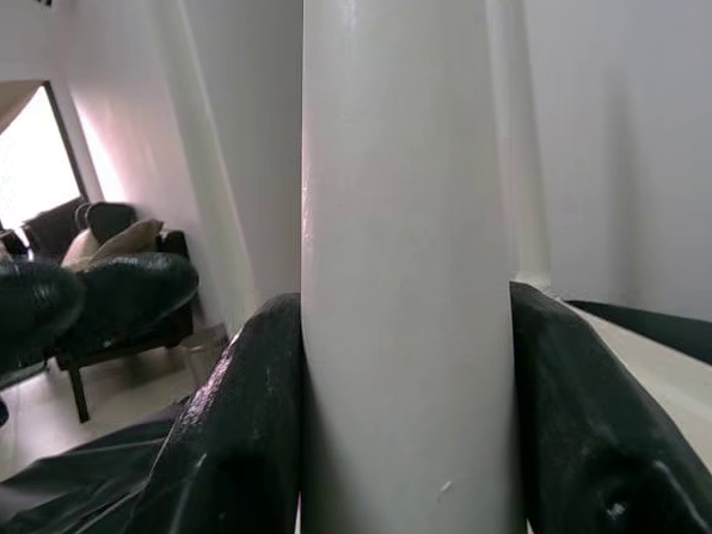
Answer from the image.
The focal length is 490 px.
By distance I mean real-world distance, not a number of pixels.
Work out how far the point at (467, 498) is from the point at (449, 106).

Around 0.053 metres.

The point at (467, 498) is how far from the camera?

Around 0.063 metres.

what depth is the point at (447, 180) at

Around 0.067 metres.

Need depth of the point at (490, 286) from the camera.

Around 0.069 metres.

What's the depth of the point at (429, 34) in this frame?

Around 0.068 metres.

